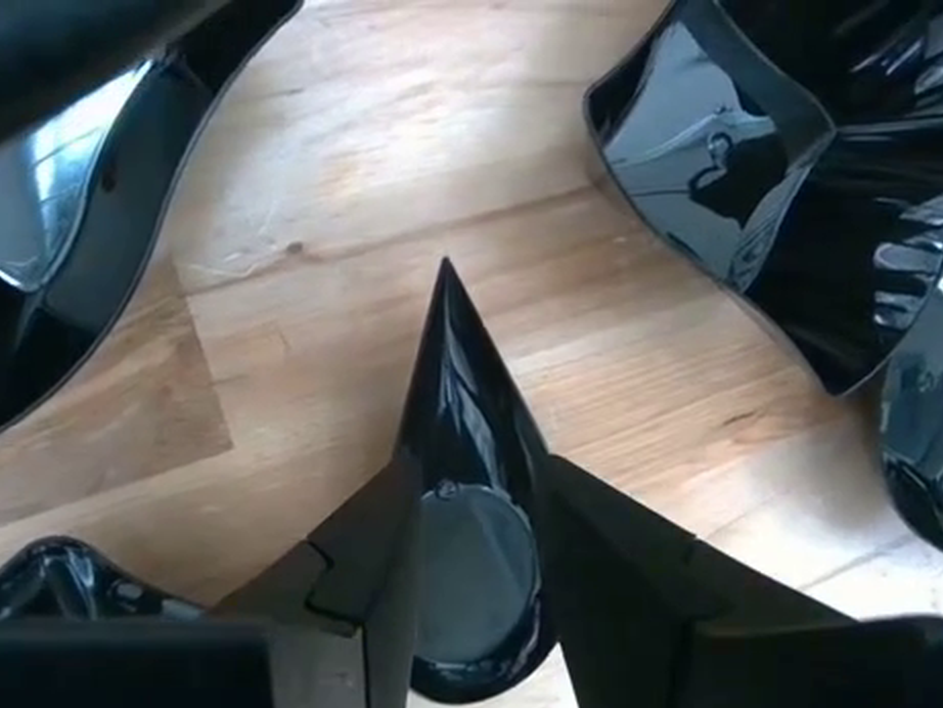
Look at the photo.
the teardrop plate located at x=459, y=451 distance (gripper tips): 15 mm
